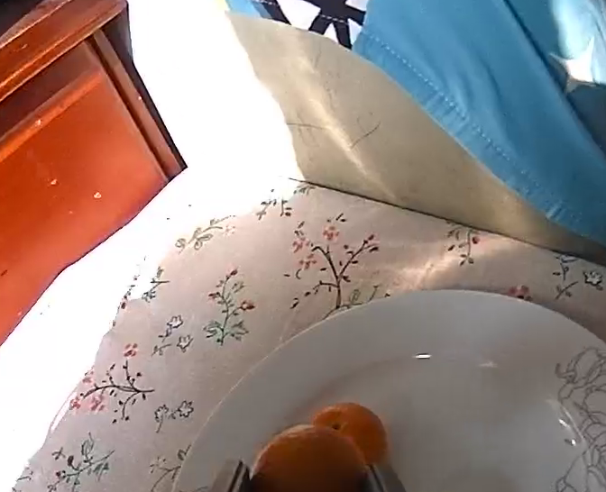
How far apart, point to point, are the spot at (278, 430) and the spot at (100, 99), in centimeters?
27
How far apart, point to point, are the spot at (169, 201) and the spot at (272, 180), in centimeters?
9
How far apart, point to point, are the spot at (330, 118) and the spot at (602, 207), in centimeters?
15
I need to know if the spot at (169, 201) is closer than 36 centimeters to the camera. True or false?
false
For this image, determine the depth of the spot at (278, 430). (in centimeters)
29
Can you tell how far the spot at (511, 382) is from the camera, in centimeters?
26
